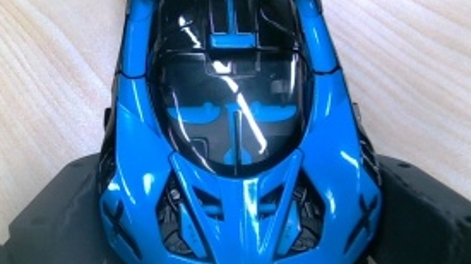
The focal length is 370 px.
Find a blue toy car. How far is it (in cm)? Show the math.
Location: (238, 177)
Edge pixels: (103, 142), (369, 142)
Size in pixels = 369 - 103 = 266 px
True size ≈ 5.8 cm
Distance from the camera = focal length · true size / size in pixels = 370 · 5.8 / 266 = 8.1 cm
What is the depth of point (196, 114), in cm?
8.3
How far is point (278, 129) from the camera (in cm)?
8.2
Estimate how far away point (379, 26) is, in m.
0.15
